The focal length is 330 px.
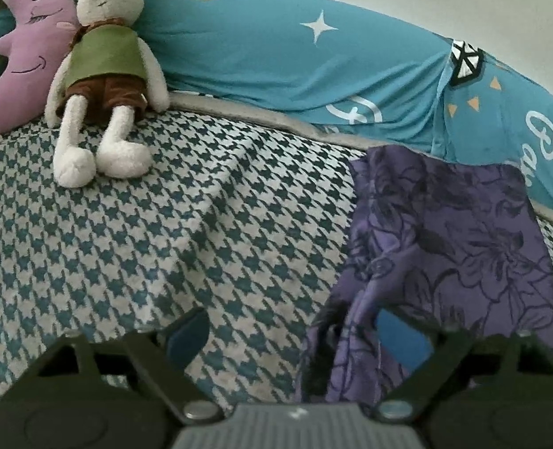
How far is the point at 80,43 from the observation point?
341 mm

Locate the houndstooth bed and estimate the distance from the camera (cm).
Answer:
(211,231), 28.7 cm

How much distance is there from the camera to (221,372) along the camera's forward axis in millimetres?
207

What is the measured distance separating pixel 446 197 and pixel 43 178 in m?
0.44

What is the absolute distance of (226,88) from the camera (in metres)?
0.44

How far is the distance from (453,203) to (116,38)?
459 mm

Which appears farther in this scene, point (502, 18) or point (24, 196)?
point (502, 18)

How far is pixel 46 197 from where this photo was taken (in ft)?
0.94

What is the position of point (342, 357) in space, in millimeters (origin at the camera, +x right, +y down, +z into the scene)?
(42, 87, 199)

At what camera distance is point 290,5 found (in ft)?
1.27

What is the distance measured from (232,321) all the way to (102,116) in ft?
0.97

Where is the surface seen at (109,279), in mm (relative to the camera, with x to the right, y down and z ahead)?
(-137, 43, 242)

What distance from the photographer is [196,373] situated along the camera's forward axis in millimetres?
204

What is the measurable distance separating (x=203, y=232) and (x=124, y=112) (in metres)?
0.18

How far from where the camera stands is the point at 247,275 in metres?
0.27

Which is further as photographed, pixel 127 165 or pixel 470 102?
pixel 470 102

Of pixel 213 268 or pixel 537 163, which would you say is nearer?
pixel 213 268

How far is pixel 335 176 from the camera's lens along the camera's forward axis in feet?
1.20
